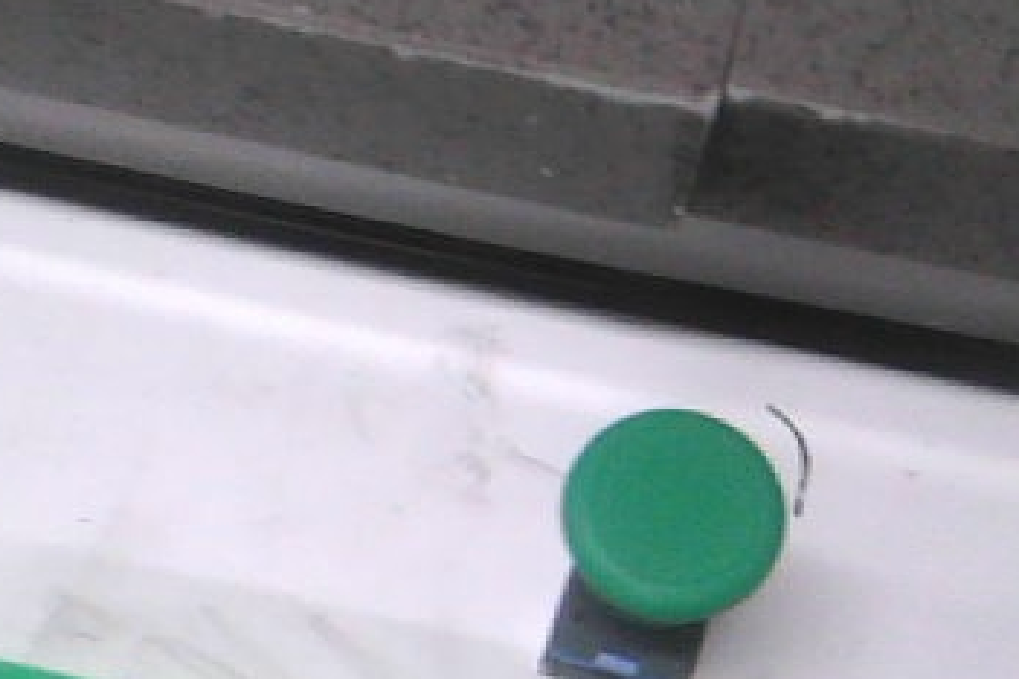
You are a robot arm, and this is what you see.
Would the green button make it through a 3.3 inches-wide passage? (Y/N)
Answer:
Y
